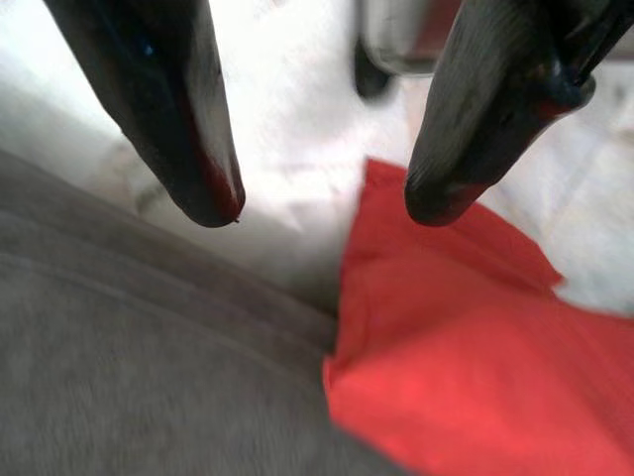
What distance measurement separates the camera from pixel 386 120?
638 mm

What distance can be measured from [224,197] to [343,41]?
606 millimetres

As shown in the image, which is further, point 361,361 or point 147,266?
point 147,266

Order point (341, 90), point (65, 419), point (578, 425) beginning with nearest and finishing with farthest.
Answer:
point (578, 425) → point (65, 419) → point (341, 90)

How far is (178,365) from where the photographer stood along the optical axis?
10.06 inches

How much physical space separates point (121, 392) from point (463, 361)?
20.1cm

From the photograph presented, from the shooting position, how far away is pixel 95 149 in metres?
0.62

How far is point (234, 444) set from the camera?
0.796 feet

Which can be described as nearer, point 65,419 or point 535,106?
point 535,106

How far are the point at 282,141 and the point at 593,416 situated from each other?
0.54 meters

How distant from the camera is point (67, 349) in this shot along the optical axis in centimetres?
24.1

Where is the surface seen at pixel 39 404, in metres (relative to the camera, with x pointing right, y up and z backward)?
(-0.165, -0.097, -0.229)

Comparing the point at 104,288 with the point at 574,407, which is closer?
the point at 574,407

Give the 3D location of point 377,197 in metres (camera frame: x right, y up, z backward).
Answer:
(0.087, 0.059, -0.586)

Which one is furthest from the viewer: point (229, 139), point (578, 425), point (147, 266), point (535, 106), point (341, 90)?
point (341, 90)

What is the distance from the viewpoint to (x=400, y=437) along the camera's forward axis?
178 mm

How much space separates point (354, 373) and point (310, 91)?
53.1 cm

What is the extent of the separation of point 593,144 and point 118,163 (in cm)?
80.8

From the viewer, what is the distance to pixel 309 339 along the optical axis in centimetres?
33.5

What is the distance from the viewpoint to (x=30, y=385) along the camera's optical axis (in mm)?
230

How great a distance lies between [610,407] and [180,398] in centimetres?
23.7

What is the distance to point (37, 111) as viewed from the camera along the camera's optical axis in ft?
1.98

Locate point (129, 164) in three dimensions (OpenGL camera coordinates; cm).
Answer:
(-30.7, 11.9, -62.8)
